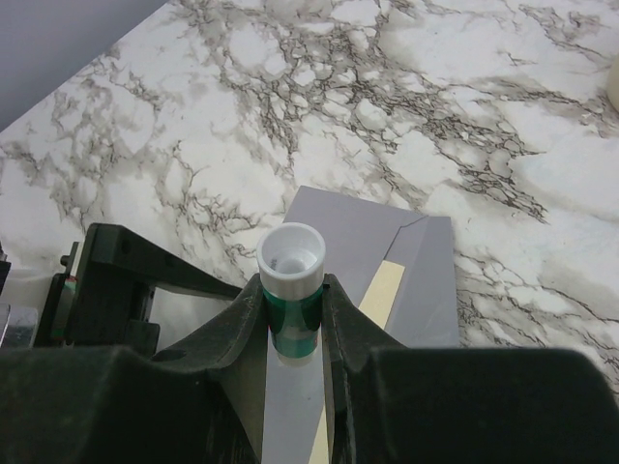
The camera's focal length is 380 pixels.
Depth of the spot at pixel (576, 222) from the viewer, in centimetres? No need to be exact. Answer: 25 cm.
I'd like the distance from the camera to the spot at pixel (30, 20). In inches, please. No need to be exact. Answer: 19 in.
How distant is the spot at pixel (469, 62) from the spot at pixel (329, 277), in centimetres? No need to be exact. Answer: 29 cm.
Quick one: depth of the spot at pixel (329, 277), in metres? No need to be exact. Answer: 0.15 m.
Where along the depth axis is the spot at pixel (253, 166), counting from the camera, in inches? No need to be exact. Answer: 14 in.
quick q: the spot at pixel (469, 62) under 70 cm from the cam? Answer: Yes.
